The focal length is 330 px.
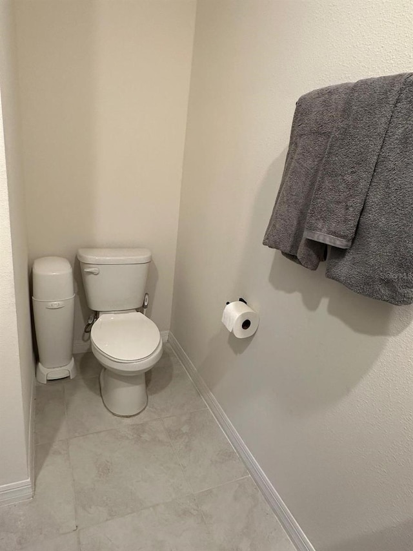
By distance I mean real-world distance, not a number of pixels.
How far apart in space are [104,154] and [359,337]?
5.35 feet

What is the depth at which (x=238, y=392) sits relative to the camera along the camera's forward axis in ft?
5.38

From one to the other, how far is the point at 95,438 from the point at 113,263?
911 millimetres

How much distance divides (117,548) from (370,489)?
3.00 feet

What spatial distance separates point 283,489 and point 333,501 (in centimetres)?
28

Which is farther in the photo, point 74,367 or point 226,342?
point 74,367

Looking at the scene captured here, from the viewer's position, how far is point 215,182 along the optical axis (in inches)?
68.1

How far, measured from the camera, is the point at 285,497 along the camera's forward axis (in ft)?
4.41

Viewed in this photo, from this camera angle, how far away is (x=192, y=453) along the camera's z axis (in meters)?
1.64

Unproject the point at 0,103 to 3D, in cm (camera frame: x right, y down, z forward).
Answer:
(-54, -45, 87)

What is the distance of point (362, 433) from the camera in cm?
100

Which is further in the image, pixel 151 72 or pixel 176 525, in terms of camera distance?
pixel 151 72

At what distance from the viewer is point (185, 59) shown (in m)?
1.91

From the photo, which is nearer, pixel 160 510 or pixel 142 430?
pixel 160 510

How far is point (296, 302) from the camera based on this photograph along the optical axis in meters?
1.24

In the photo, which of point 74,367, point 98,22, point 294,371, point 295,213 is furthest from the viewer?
point 74,367

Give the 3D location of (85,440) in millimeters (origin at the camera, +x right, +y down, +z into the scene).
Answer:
(-589, 805, 1628)

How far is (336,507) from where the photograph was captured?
1.11 m

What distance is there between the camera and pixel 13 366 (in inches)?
44.8

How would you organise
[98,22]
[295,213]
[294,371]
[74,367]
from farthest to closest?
[74,367] → [98,22] → [294,371] → [295,213]

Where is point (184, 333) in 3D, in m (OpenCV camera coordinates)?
(-0.15, 0.39, 2.26)

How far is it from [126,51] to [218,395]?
1913 mm

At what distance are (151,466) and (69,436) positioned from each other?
0.44m
